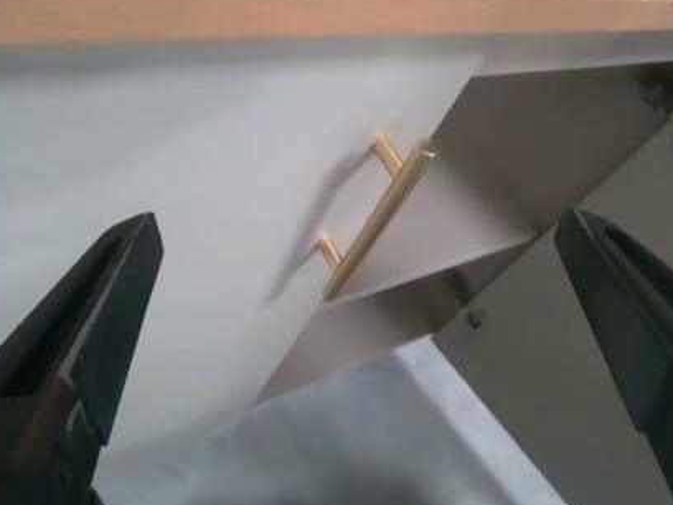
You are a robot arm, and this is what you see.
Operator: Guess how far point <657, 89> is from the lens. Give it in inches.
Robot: About 22.5 in.
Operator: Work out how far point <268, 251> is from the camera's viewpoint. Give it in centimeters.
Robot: About 34.5 cm.
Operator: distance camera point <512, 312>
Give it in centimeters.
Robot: About 82.3 cm.
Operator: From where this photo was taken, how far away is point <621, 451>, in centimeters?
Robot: About 76.5 cm.
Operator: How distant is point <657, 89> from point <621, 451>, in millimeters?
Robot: About 496 mm.
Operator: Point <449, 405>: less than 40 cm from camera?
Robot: No.
